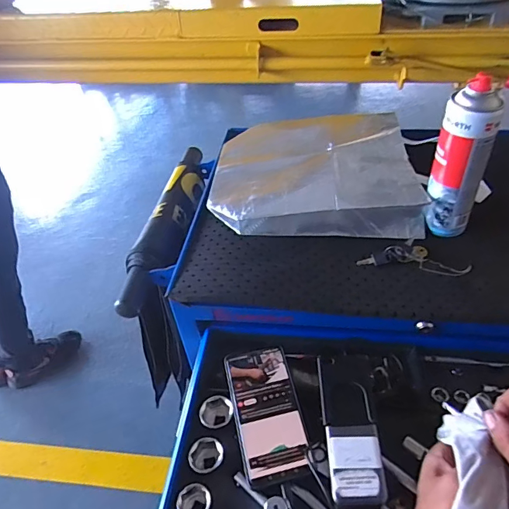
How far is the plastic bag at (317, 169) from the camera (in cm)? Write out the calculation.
Opposite edges: (208, 192), (428, 197)
True size ≈ 37.4 cm
Apparent size = √((428 - 208)² + (197 - 192)²) = 220 px
Focal length ≈ 430 px
Depth = focal length · true size / apparent size = 430 · 37.4 / 220 = 73.1 cm
